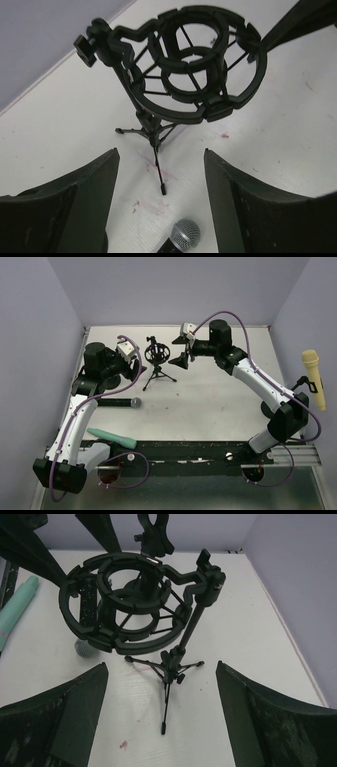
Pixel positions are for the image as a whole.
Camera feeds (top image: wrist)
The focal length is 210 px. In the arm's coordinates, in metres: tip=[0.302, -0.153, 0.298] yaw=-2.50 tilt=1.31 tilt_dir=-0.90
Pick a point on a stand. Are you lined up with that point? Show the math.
Stand: at (153, 140)
Where the gripper would land if it went straight down: (182, 198)
Gap right in the image ≈ -0.044 m
Gap up in the image ≈ 0.089 m
Image right, in the arm's axes = (cos(yaw), sin(yaw)) = (cos(-2.50), sin(-2.50)) = (-0.801, -0.598)
Image up, in the arm's axes = (-sin(yaw), cos(yaw)) = (0.598, -0.801)
Move = gap right × image right + gap up × image up = -0.044 × (-0.801, -0.598) + 0.089 × (0.598, -0.801) = (0.088, -0.045) m
Target = tip + move = (0.302, -0.153) + (0.088, -0.045) = (0.390, -0.198) m
Length of the move = √(0.088² + (-0.045)²) = 0.099 m
Lined up (within 0.02 m)? 0.099 ≥ 0.02, so no
